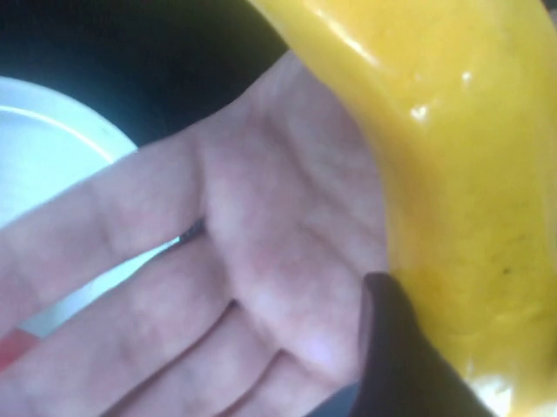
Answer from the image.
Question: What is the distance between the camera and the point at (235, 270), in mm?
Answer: Maybe 119 millimeters.

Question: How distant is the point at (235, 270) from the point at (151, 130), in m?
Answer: It's about 0.188 meters.

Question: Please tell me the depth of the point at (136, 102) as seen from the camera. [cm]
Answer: I'd say 28.3 centimeters.

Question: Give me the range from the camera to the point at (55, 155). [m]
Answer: It's roughly 0.264 meters from the lens.

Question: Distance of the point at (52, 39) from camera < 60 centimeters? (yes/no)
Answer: Yes.

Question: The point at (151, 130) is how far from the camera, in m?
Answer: 0.288 meters or so.

